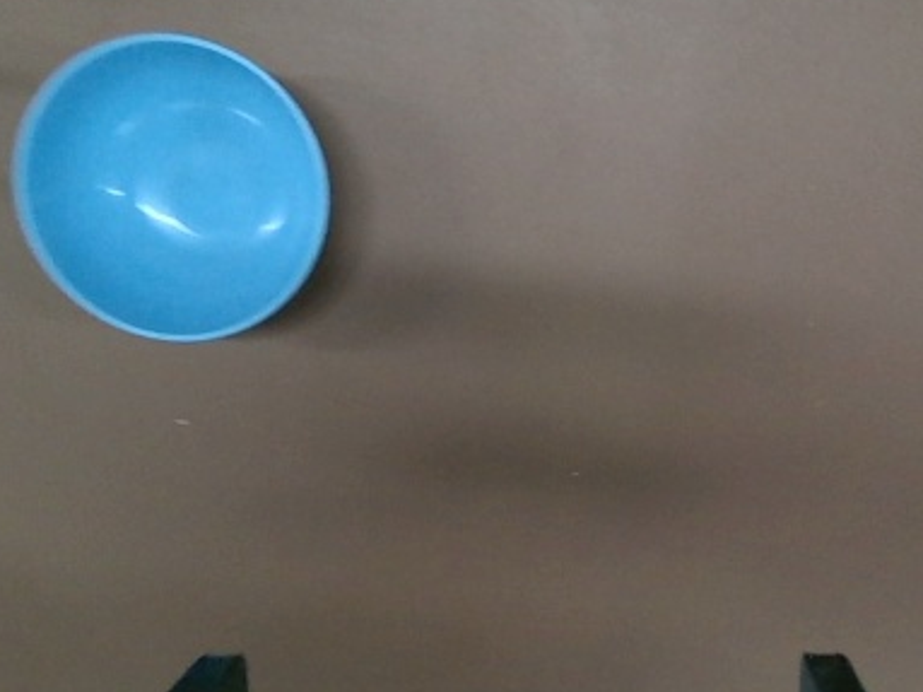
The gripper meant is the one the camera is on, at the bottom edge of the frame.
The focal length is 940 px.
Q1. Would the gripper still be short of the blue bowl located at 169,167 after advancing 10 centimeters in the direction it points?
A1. Yes

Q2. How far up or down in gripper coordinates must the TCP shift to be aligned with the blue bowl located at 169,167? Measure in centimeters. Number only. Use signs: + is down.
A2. -11.1

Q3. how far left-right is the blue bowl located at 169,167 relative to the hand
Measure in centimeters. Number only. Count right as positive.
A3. -18.9

